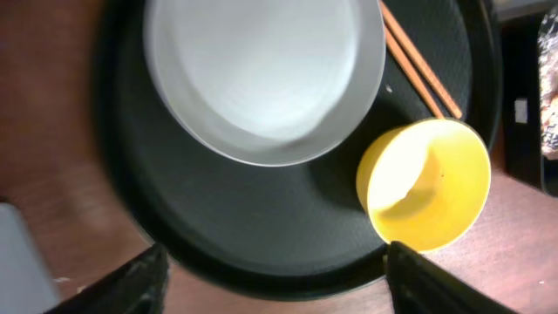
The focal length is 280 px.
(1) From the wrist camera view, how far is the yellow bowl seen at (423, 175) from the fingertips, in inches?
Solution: Measured at the fingertips, my distance to the yellow bowl is 9.8 inches.
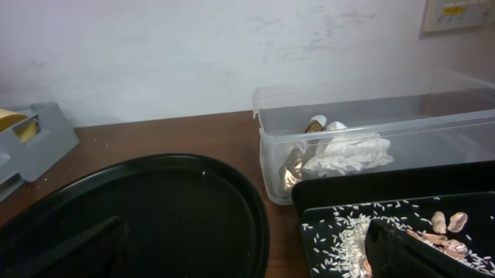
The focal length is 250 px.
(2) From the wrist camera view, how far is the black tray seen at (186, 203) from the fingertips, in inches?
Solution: Measured at the fingertips, my distance to the black tray seen at (186, 203) is 11.1 inches.
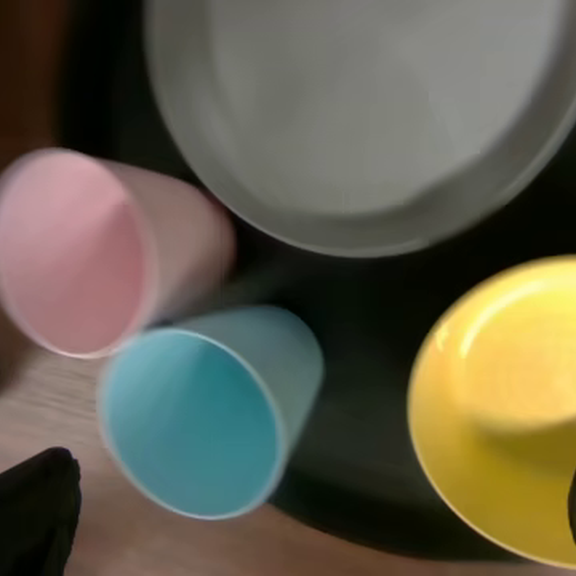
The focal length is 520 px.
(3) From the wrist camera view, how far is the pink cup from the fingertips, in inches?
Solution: Measured at the fingertips, my distance to the pink cup is 7.4 inches.
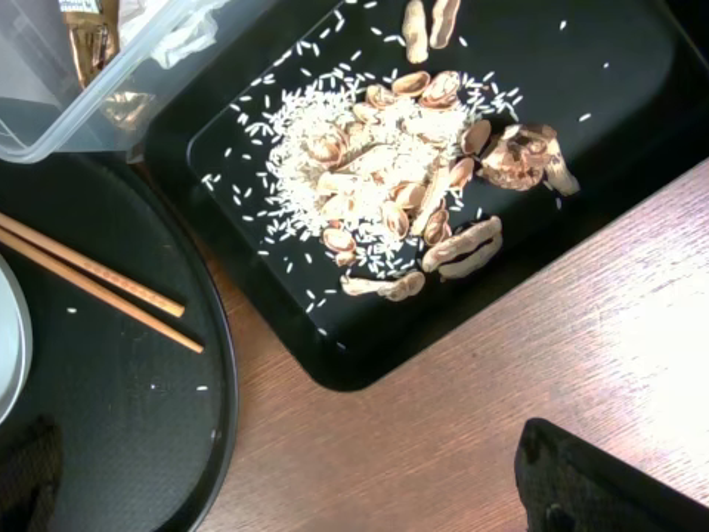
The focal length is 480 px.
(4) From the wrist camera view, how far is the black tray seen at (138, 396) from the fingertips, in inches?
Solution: Measured at the fingertips, my distance to the black tray seen at (138, 396) is 10.5 inches.
